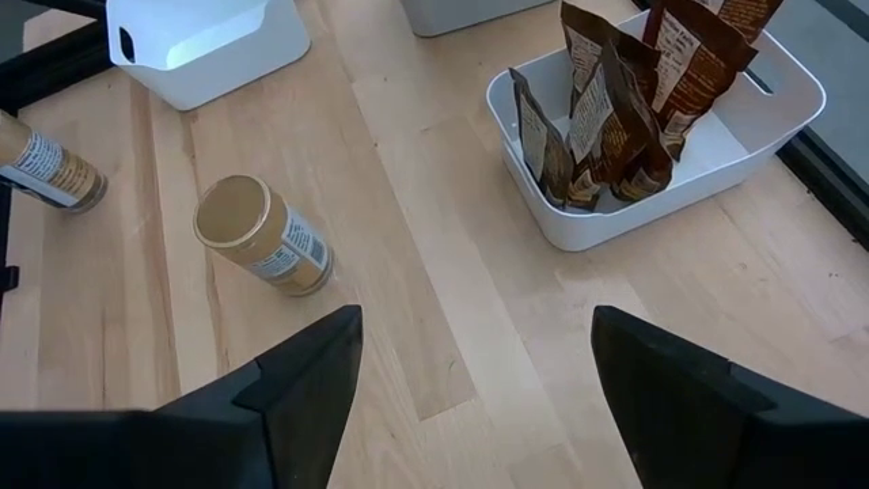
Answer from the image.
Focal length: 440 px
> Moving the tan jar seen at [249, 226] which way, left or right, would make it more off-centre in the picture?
left
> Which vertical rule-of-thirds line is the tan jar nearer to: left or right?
left
